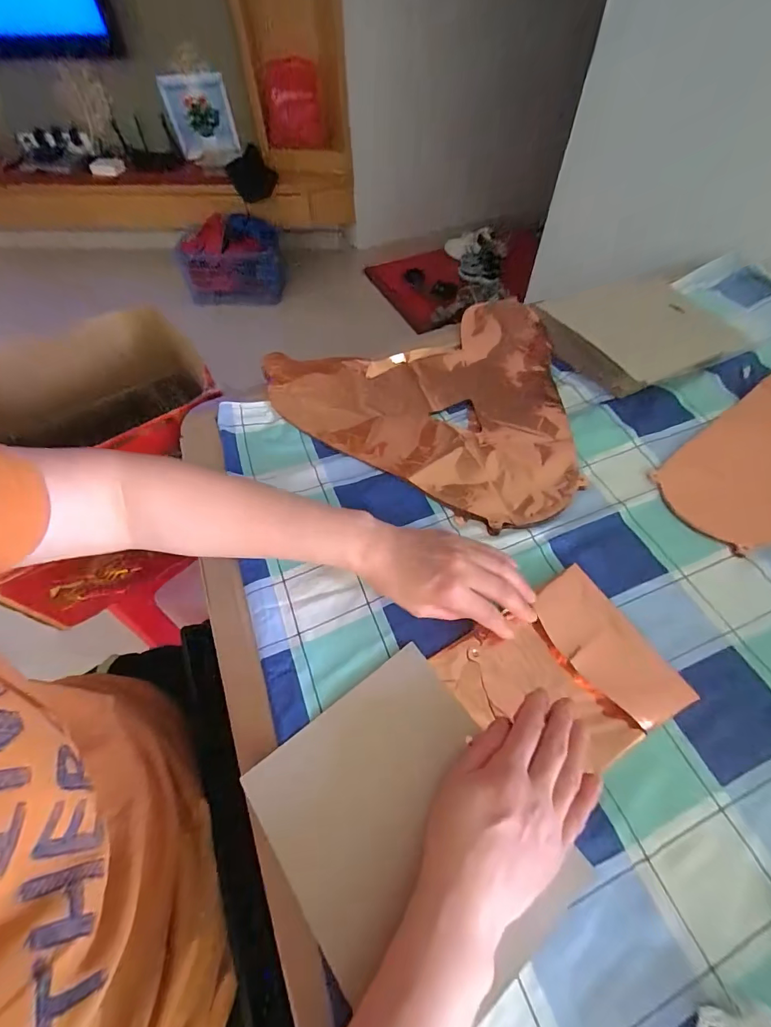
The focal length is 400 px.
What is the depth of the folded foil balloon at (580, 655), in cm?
33.0
